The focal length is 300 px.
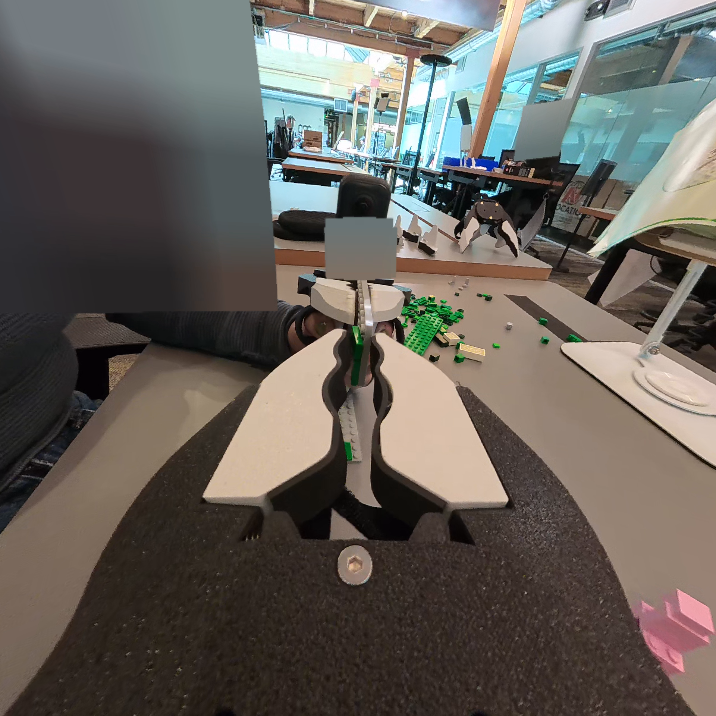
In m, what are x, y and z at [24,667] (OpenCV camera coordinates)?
(-0.149, 0.138, 0.134)

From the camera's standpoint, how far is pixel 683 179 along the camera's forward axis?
31.3 centimetres

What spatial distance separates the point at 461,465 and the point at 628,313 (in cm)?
331.5

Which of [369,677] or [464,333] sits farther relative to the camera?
[464,333]

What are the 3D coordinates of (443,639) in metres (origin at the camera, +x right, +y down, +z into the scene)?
(0.012, 0.039, 0.042)

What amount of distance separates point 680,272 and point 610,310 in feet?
2.637

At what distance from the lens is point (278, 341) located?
1.015ft

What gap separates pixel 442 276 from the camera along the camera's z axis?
652 mm

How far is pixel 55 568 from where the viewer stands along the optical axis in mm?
164

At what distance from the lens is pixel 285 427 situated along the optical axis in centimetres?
8.0

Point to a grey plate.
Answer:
[364,329]

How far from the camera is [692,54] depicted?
10.285 feet

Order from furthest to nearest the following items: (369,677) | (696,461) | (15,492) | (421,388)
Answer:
(696,461), (15,492), (421,388), (369,677)

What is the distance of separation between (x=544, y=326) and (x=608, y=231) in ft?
0.506

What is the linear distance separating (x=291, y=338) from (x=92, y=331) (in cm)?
33.6

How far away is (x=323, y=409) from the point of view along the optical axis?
8.5 cm

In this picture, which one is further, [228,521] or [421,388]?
[421,388]

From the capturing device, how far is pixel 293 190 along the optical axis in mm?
1327
